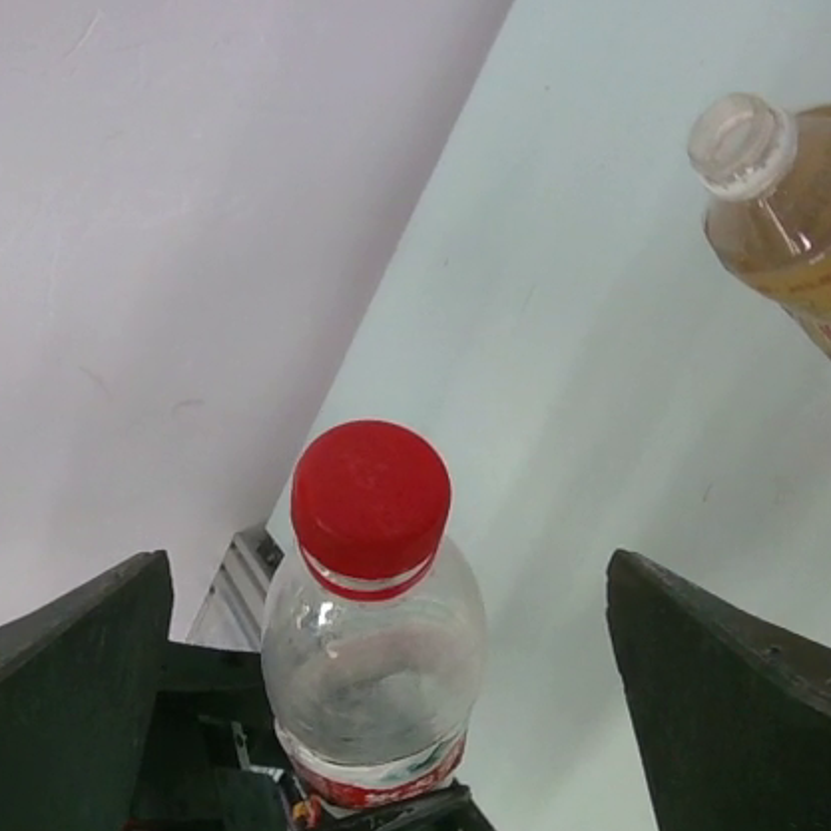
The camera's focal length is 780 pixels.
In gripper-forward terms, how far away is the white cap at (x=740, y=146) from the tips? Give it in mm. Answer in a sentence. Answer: Along where the gripper points, the separation between its tips and the white cap at (x=740, y=146) is 157 millimeters.
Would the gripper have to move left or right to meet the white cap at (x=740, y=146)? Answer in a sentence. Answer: To line up with the white cap at (x=740, y=146), the gripper must shift right.
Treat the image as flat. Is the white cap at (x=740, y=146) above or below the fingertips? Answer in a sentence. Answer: In the image, the white cap at (x=740, y=146) is above the fingertips.
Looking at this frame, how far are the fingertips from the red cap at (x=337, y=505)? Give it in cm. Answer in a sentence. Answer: The red cap at (x=337, y=505) is located 1.9 centimeters from the end effector's fingertips.
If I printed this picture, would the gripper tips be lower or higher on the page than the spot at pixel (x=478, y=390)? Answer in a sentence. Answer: In the picture, the gripper tips appear lower than the spot at pixel (x=478, y=390).
